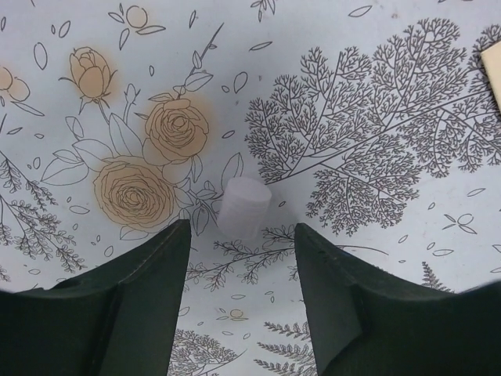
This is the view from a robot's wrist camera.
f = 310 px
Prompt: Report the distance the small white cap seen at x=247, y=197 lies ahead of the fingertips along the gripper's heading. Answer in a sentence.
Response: The approach depth from the fingertips to the small white cap seen at x=247, y=197 is about 0.7 centimeters.

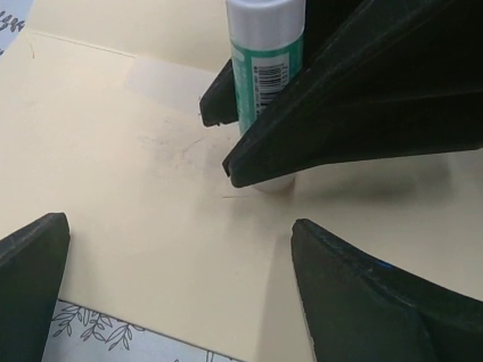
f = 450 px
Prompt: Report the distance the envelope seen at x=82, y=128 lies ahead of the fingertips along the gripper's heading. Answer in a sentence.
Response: The approach depth from the fingertips to the envelope seen at x=82, y=128 is about 4.6 centimeters.

